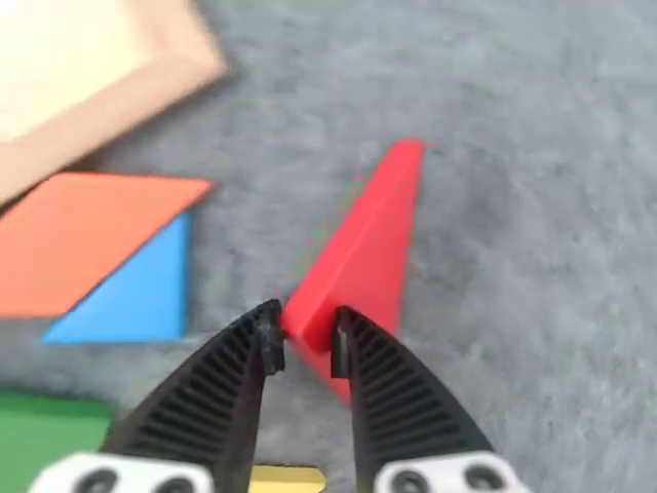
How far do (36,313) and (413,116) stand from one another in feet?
0.369

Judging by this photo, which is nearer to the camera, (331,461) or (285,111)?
(285,111)

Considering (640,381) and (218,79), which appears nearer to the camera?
(218,79)

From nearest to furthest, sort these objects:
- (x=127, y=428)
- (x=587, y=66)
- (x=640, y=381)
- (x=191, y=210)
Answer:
(x=127, y=428) < (x=191, y=210) < (x=587, y=66) < (x=640, y=381)

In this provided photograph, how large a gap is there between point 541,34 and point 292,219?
0.095 m

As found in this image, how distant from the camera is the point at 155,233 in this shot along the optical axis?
4.54 inches

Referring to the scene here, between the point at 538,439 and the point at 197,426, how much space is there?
0.506 ft

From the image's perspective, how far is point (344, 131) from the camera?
13.2 cm

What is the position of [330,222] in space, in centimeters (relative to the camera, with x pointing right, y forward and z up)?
(-0.3, 13.8, 0.7)

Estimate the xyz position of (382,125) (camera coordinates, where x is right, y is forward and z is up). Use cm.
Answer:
(1.3, 13.5, 3.5)

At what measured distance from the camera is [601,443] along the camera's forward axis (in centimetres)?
19.9

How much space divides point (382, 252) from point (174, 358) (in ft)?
0.221

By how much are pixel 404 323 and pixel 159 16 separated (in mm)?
112

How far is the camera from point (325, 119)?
5.10 inches

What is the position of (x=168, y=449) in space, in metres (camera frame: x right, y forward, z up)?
(-0.029, 0.078, -0.034)

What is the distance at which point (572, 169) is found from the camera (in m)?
0.159

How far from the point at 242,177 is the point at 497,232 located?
0.086 meters

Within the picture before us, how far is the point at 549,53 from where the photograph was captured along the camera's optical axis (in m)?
0.144

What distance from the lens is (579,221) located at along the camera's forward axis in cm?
16.5

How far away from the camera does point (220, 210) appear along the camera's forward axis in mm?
127

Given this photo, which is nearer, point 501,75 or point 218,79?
point 218,79

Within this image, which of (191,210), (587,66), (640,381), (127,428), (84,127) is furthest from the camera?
(640,381)

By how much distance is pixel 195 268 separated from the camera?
5.06 inches
